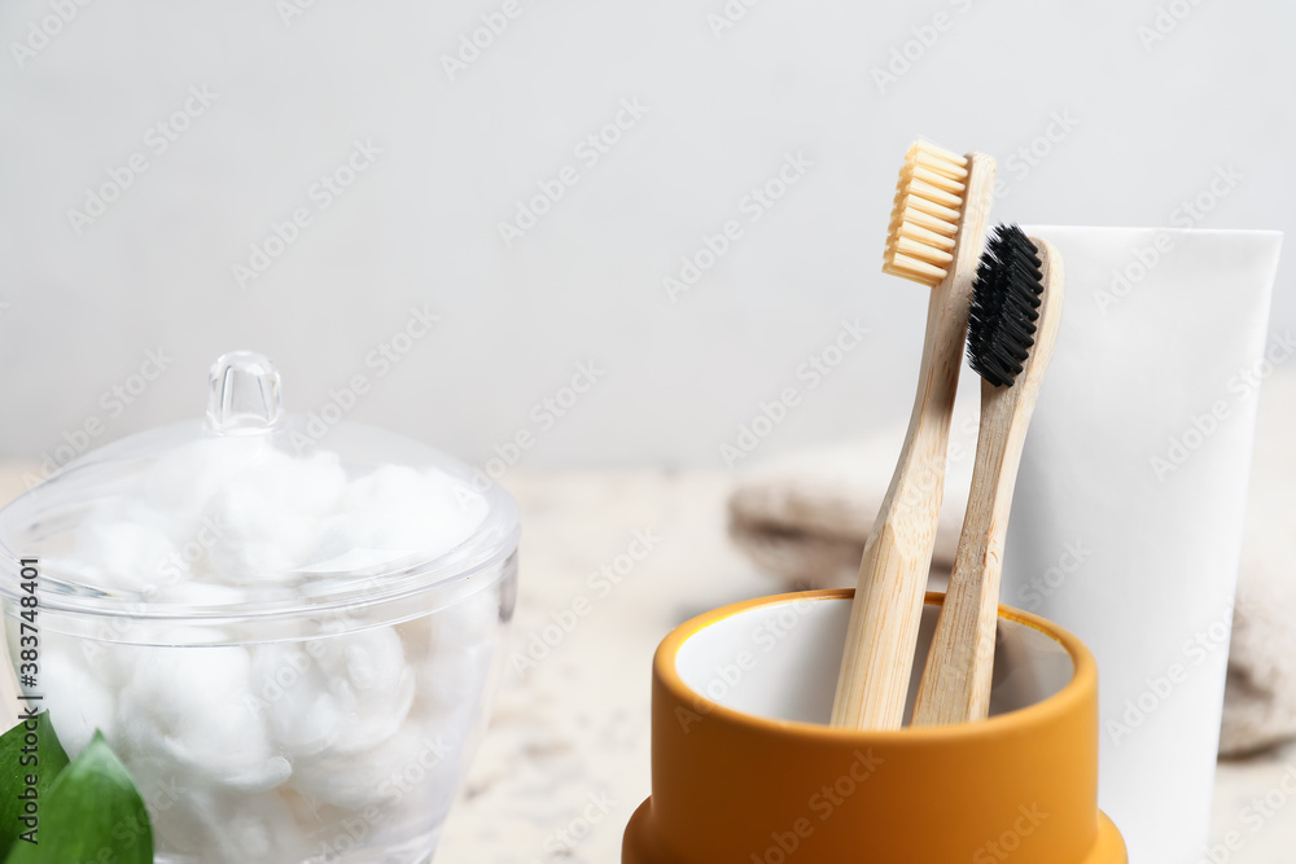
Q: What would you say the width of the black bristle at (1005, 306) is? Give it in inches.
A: Probably around 0.5 in.
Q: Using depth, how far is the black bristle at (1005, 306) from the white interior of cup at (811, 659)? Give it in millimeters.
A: roughly 81 mm
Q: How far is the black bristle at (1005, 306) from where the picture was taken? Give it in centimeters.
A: Close to 30.8 cm.
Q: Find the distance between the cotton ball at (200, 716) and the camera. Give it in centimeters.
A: Around 31.4 cm.
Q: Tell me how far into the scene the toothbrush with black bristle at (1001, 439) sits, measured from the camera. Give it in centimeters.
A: I'd say 31.6 cm.
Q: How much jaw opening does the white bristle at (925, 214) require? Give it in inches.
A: It measures about 0.5 in.
